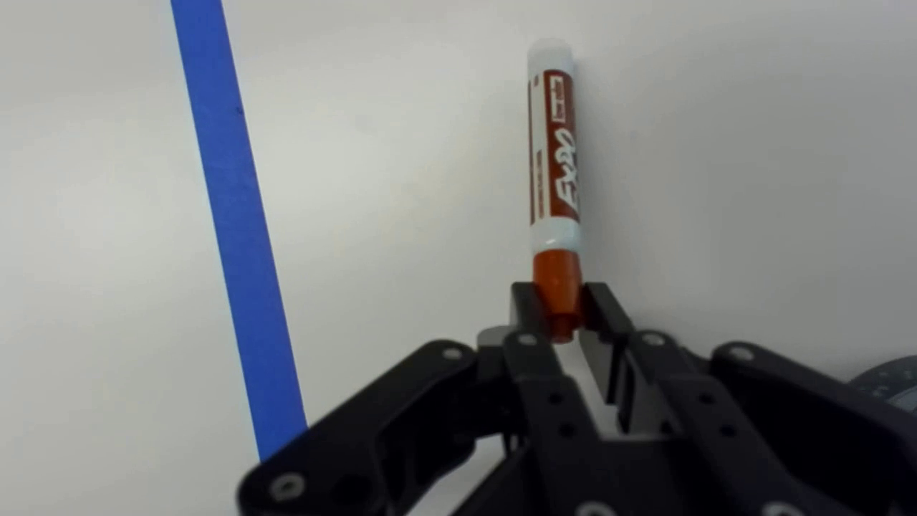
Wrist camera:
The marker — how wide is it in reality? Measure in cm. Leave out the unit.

1.7

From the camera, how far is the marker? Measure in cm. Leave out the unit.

18.7

